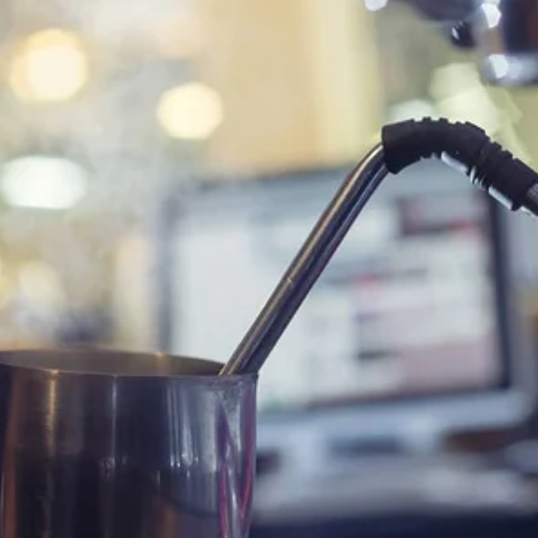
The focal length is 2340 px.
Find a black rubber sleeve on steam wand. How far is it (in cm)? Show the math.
Position in the image: (460, 155)
Opposite edges: (384, 129), (537, 184)
Apparent size = sqrt((537 - 384)^2 + (184 - 129)^2) = 163 px
True size: about 5.4 cm
Distance from the camera = focal length * true size / apparent size = 2340 * 5.4 / 163 = 77.5 cm
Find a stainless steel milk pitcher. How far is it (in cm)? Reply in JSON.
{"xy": [100, 498], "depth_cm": 77.7}
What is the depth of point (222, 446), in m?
0.796
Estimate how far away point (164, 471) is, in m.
0.781
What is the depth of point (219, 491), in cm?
79.5
